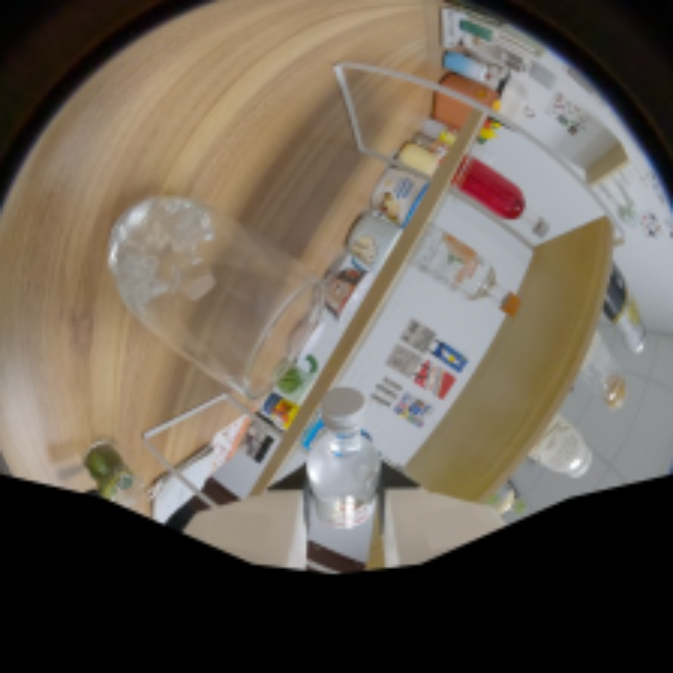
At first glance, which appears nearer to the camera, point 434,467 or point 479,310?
point 434,467

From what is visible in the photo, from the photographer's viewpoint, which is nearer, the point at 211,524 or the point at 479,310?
the point at 211,524

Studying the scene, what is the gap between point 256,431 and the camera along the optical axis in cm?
69.7

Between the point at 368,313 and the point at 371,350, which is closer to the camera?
the point at 368,313

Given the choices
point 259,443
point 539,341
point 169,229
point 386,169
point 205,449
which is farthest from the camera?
point 259,443

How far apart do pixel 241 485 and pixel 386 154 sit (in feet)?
10.02

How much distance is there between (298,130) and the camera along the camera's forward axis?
20.2cm

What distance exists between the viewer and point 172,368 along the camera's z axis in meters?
0.25

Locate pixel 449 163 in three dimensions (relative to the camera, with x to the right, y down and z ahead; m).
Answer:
(0.081, -0.126, 0.145)

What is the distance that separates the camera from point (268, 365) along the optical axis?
133 mm

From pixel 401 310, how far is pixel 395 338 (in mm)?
212

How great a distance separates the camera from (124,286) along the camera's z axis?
0.319 feet

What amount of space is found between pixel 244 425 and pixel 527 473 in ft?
6.96

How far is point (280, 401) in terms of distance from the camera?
680 millimetres

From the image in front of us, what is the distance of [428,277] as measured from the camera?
187.9 centimetres

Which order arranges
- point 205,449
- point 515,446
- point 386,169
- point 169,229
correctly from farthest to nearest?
point 386,169
point 205,449
point 515,446
point 169,229

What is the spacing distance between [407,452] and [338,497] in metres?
2.24

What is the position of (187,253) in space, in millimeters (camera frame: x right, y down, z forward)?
(-59, -33, 88)

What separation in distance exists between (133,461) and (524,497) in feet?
7.40

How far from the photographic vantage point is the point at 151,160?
0.326 ft

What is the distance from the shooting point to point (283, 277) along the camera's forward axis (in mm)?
91

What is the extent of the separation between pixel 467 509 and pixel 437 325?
1.97 metres

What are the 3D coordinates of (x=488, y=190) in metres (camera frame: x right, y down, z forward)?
(0.126, -0.123, 0.164)
